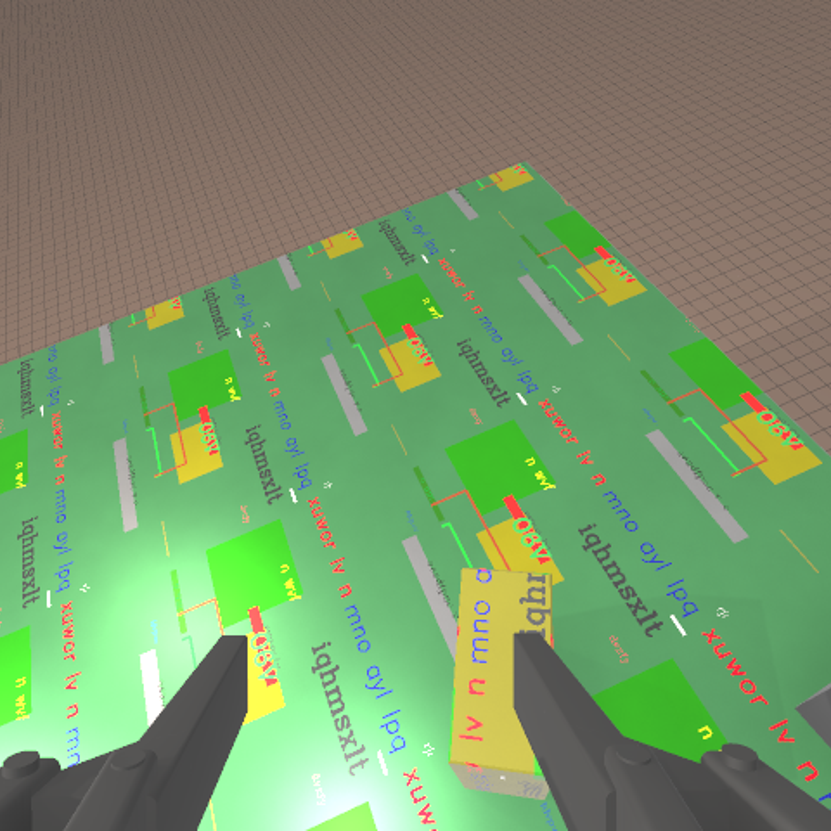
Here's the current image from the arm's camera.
Prompt: Is the box at 490,681 leftwards compared to the claw?
Response: No.

Prompt: Going 4.5 inches along the direction the fingers point: short of the box at 490,681 still?
Response: No.

Prompt: How far am I from the point at 108,400, measured at the fingertips? Round it. Tell me briefly.
Response: Approximately 15 inches.

Prompt: Estimate the distance between the fingertips and the point at 568,560. Round it. Tell me briefly.
Response: Roughly 8 inches.

Prompt: How should I move, left or right, to get my gripper in line with the point at 582,648? Tell me briefly.
Response: Right, judging by the image.

Prompt: What distance is the point at 582,648 from the camera at? Round it. Answer in a sentence.
Response: The point at 582,648 sits about 12 inches away.

